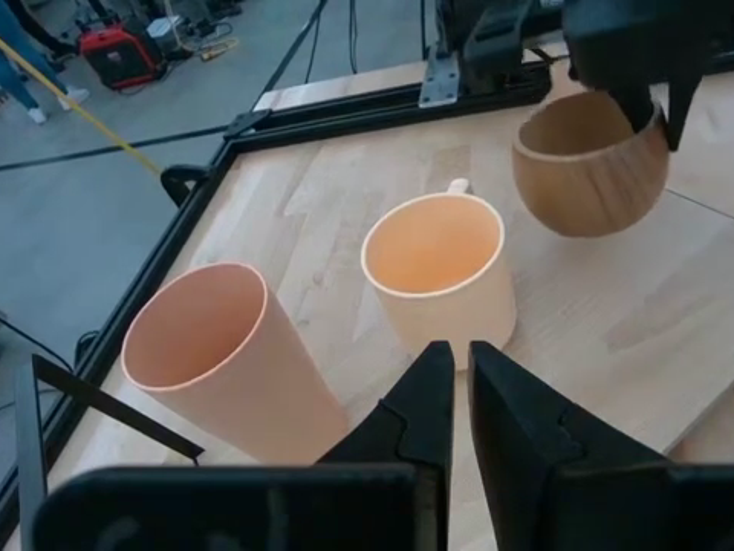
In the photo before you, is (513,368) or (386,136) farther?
(386,136)

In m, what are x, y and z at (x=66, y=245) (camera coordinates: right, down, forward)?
(-1.444, -0.143, 2.530)

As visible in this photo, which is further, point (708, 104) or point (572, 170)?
point (708, 104)

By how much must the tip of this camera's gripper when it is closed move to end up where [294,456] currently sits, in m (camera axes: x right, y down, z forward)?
(-0.062, 0.085, 0.183)

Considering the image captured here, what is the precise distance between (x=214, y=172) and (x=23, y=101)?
4248 millimetres

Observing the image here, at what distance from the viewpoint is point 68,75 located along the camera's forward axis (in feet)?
15.047

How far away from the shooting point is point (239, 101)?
125.29 inches

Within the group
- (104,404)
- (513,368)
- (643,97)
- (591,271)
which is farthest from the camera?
(591,271)

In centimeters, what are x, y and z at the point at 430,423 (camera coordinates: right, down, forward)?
(0.9, 2.0, 6.7)

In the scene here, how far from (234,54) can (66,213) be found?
72.44 inches

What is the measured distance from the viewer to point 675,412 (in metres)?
0.261

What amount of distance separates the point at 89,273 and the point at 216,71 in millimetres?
2060

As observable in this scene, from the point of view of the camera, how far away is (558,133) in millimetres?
318

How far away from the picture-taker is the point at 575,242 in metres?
0.367

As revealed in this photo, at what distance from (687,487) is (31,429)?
0.845ft

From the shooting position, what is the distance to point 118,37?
3.768m

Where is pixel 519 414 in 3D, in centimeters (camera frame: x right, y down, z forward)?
(2.2, 2.0, 6.9)

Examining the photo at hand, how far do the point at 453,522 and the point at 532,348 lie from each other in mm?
120

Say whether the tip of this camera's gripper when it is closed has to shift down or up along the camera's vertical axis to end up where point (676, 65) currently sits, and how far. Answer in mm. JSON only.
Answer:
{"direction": "up", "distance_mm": 108}

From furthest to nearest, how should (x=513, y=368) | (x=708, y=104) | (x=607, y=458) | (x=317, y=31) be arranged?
1. (x=317, y=31)
2. (x=708, y=104)
3. (x=513, y=368)
4. (x=607, y=458)

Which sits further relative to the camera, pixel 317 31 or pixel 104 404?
pixel 317 31

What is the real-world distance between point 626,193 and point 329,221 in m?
0.348

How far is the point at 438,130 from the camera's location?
2.045 feet

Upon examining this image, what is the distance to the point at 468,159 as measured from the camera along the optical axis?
55.9 cm

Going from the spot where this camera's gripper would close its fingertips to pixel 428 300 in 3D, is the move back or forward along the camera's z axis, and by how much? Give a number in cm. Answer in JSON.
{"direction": "forward", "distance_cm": 15.4}

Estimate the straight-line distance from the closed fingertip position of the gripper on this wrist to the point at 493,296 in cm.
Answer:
18.0

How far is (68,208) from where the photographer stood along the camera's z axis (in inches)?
110.81
